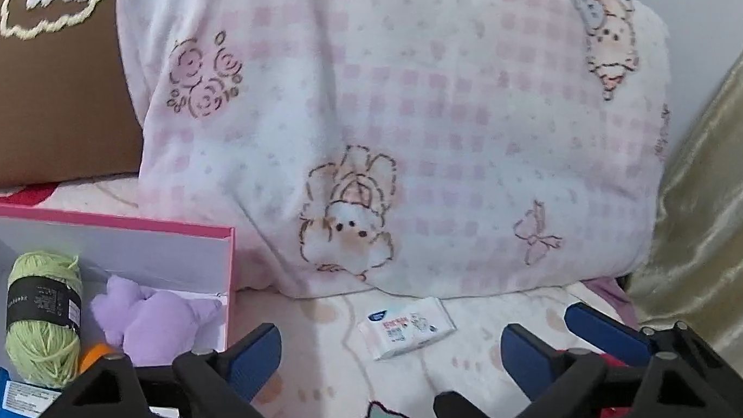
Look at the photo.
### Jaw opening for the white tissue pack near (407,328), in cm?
It's about 4.5 centimeters across.

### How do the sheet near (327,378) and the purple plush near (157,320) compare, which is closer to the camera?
The purple plush is closer to the camera.

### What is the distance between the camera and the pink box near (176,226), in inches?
It's 11.3 inches away.

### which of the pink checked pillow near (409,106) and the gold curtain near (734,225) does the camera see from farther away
The gold curtain is the more distant one.

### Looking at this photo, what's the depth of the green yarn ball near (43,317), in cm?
23.0 centimeters or so.

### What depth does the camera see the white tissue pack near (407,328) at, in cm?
Around 39.3 centimeters.

